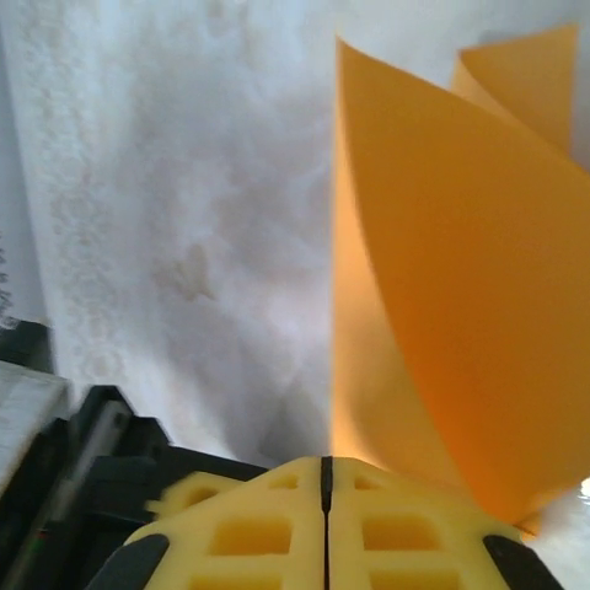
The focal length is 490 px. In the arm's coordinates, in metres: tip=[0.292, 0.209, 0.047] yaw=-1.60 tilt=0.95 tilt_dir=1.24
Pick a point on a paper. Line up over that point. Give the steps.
Paper: pixel (526, 328)
Where the gripper would land: (456, 427)
Offset right in the image ≈ 0.020 m
Offset up in the image ≈ 0.030 m
Image right, in the arm's axes = (cos(yaw), sin(yaw)) = (cos(-1.60), sin(-1.60)) = (-0.029, -1.000)
Image up, in the arm's axes = (-sin(yaw), cos(yaw)) = (1.000, -0.029)
Move = offset right * image right + offset up * image up = 0.020 * (-0.029, -1.000) + 0.030 * (1.000, -0.029) = (0.029, -0.021) m
Target = tip + move = (0.292, 0.209) + (0.029, -0.021) = (0.321, 0.188) m
Length of the move = sqrt(0.029^2 + (-0.021)^2) = 0.036 m
Lined up before the move (within 0.02 m)? 0.036 >= 0.02, so no
